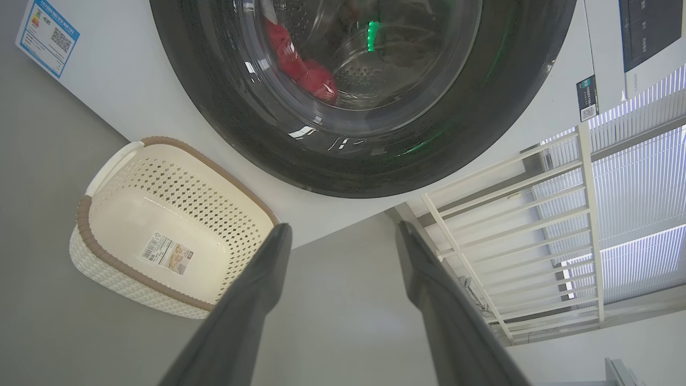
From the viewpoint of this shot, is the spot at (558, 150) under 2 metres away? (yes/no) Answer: Yes.
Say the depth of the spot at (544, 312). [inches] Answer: 87.4 inches.
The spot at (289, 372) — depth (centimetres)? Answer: 59.8 centimetres.
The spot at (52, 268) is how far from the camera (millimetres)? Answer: 342 millimetres.
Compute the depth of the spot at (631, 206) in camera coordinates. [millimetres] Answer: 1550 millimetres.
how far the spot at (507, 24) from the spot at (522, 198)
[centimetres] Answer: 158.2 centimetres.
